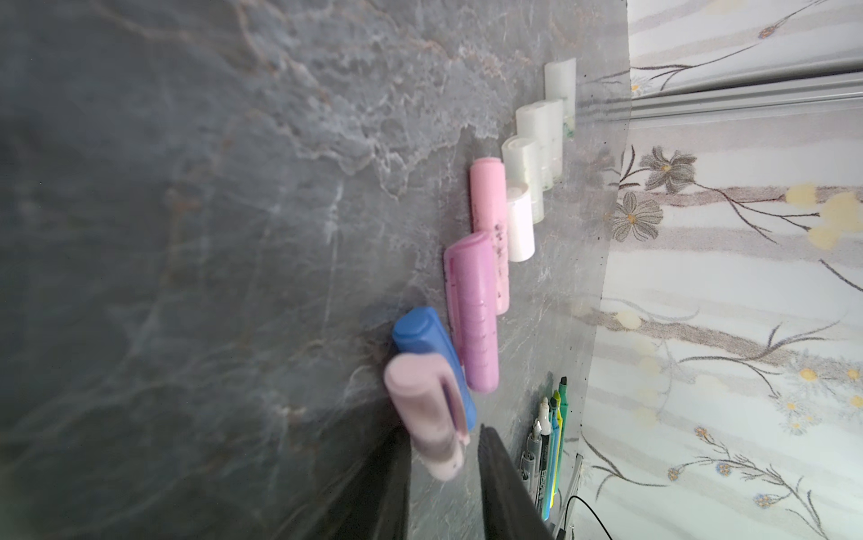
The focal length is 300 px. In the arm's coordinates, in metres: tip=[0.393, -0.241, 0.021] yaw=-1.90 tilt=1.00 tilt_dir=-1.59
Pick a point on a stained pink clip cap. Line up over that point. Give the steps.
Stained pink clip cap: pixel (420, 383)
Going straight down, the gripper lands at: (438, 441)
Gap right in the picture ~ -0.012 m
Gap up in the picture ~ 0.025 m
Picture right, in the arm's axes = (cos(yaw), sin(yaw)) = (cos(-1.90), sin(-1.90)) = (-0.323, -0.946)
Picture up, in the arm's axes = (-sin(yaw), cos(yaw)) = (0.946, -0.323)
Move = gap right * picture right + gap up * picture up = -0.012 * (-0.323, -0.946) + 0.025 * (0.946, -0.323) = (0.028, 0.003) m
Goal = tip + move = (0.393, -0.241) + (0.028, 0.003) = (0.421, -0.238) m
Length of the move = sqrt(0.028**2 + 0.003**2) = 0.028 m
Already lined up (within 0.02 m)? 0.028 >= 0.02, so no
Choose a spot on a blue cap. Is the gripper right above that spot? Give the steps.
Blue cap: pixel (420, 336)
Going straight down, the gripper lands at: (438, 441)
Gap right in the picture ~ -0.007 m
Gap up in the picture ~ 0.035 m
Picture right, in the arm's axes = (cos(yaw), sin(yaw)) = (cos(-1.90), sin(-1.90)) = (-0.323, -0.946)
Picture up, in the arm's axes = (-sin(yaw), cos(yaw)) = (0.946, -0.323)
Move = gap right * picture right + gap up * picture up = -0.007 * (-0.323, -0.946) + 0.035 * (0.946, -0.323) = (0.035, -0.005) m
Goal = tip + move = (0.393, -0.241) + (0.035, -0.005) = (0.428, -0.246) m
Length of the move = sqrt(0.035**2 + (-0.005)**2) = 0.035 m
Lined up (within 0.02 m)? 0.035 >= 0.02, so no
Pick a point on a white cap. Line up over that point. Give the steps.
White cap: pixel (519, 216)
Going straight down, the gripper lands at: (438, 441)
Gap right in the picture ~ 0.056 m
Gap up in the picture ~ 0.062 m
Picture right, in the arm's axes = (cos(yaw), sin(yaw)) = (cos(-1.90), sin(-1.90)) = (-0.323, -0.946)
Picture up, in the arm's axes = (-sin(yaw), cos(yaw)) = (0.946, -0.323)
Move = gap right * picture right + gap up * picture up = 0.056 * (-0.323, -0.946) + 0.062 * (0.946, -0.323) = (0.041, -0.073) m
Goal = tip + move = (0.393, -0.241) + (0.041, -0.073) = (0.434, -0.314) m
Length of the move = sqrt(0.041**2 + (-0.073)**2) = 0.084 m
Already lined up (within 0.02 m)? 0.084 >= 0.02, so no
